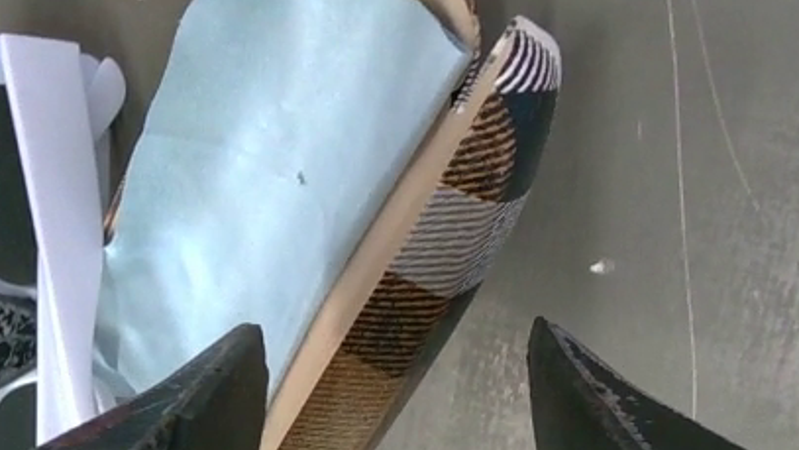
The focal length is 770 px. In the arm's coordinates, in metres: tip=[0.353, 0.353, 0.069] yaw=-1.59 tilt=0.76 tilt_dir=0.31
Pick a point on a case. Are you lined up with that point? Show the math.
Case: pixel (419, 285)
Where the gripper would land if lowered vertically: (418, 318)
Gap right in the picture ~ 0.000 m
Gap up in the picture ~ 0.007 m
Picture right, in the arm's axes = (cos(yaw), sin(yaw)) = (cos(-1.59), sin(-1.59)) = (-0.019, -1.000)
Picture up, in the arm's axes = (-sin(yaw), cos(yaw)) = (1.000, -0.019)
Move = gap right * picture right + gap up * picture up = 0.000 * (-0.019, -1.000) + 0.007 * (1.000, -0.019) = (0.007, 0.000) m
Goal = tip + move = (0.353, 0.353) + (0.007, 0.000) = (0.360, 0.353) m
Distance to move = sqrt(0.007**2 + 0.000**2) = 0.007 m
Lined up (within 0.02 m)? 0.007 < 0.02, so yes
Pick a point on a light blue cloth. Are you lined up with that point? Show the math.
Light blue cloth: pixel (271, 158)
Where the gripper would land if lowered vertically: (418, 318)
Gap right in the picture ~ -0.036 m
Gap up in the picture ~ 0.032 m
Picture right, in the arm's axes = (cos(yaw), sin(yaw)) = (cos(-1.59), sin(-1.59)) = (-0.019, -1.000)
Picture up, in the arm's axes = (-sin(yaw), cos(yaw)) = (1.000, -0.019)
Move = gap right * picture right + gap up * picture up = -0.036 * (-0.019, -1.000) + 0.032 * (1.000, -0.019) = (0.033, 0.035) m
Goal = tip + move = (0.353, 0.353) + (0.033, 0.035) = (0.386, 0.388) m
Distance to move = sqrt(0.033**2 + 0.035**2) = 0.048 m
Lined up (within 0.02 m)? 0.048 >= 0.02, so no
